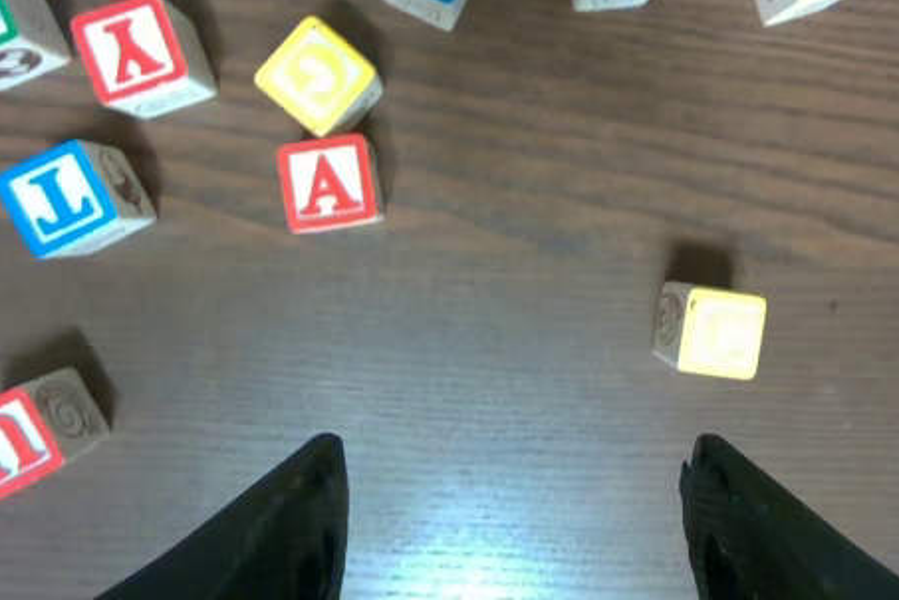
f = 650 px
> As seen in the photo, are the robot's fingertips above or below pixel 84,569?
The robot's fingertips appear above pixel 84,569 in the photo.
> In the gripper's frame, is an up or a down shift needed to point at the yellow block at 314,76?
Move the gripper up.
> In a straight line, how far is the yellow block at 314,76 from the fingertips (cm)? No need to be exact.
Around 17 centimetres, I'd say.
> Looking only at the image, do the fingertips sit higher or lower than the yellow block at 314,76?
In the image, the fingertips appear lower than the yellow block at 314,76.
